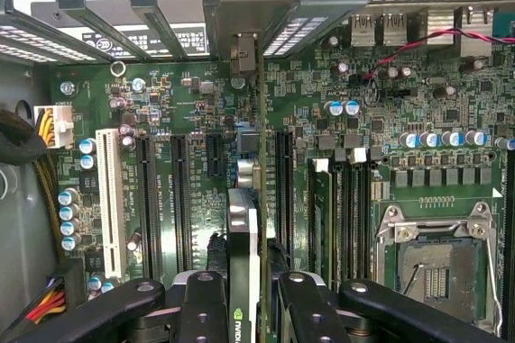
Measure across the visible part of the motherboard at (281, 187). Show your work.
Real span ≈ 27.2 cm
Edges: (61, 186), (505, 189)
Span in pixels = √((505 - 61)² + (189 - 186)²) = 444 px
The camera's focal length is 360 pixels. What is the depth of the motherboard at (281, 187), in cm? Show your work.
Distance from the camera = focal length × real span / span in pixels = 360 × 27.2 / 444 = 22.1 cm
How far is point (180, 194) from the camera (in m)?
0.213
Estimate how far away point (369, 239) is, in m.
0.217
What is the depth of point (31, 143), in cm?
16.5
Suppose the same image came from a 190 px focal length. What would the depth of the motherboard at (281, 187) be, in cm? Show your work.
Distance from the camera = focal length × real span / span in pixels = 190 × 27.2 / 444 = 11.6 cm
